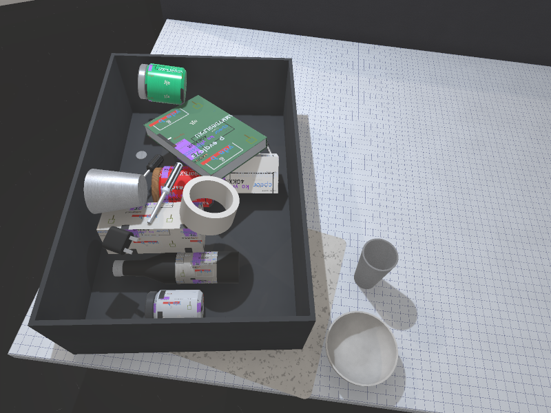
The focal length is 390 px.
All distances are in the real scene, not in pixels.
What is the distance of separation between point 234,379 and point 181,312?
0.147 m

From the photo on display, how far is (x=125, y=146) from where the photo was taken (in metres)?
0.939

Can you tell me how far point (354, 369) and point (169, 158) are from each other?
606 millimetres

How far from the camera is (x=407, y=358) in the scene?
27.98 inches

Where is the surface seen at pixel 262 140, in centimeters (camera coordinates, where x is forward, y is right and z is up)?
(80.4, -2.6, 13.5)

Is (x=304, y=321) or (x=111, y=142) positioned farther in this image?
(x=111, y=142)

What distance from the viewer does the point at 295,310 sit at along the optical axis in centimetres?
74.4

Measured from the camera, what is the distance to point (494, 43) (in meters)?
1.178

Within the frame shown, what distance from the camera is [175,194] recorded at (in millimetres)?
792

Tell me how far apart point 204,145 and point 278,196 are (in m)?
0.204

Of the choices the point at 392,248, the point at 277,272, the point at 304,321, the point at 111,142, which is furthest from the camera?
the point at 111,142

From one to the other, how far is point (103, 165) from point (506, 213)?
0.892 m

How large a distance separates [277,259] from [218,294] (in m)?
0.138

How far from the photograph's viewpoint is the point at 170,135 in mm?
809

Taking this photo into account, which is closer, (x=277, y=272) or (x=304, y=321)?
(x=304, y=321)

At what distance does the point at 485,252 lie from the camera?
0.842m

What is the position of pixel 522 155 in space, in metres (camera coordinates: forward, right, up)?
(1.004, 0.632, 0.131)

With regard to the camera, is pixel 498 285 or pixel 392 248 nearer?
pixel 392 248

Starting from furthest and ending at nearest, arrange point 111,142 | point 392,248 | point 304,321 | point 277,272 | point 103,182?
point 111,142 > point 277,272 > point 392,248 > point 103,182 > point 304,321

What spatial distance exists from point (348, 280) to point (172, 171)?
405mm

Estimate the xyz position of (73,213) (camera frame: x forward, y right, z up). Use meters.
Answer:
(0.663, -0.341, -0.012)

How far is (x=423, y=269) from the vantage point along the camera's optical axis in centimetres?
81.1

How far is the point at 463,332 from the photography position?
2.438ft
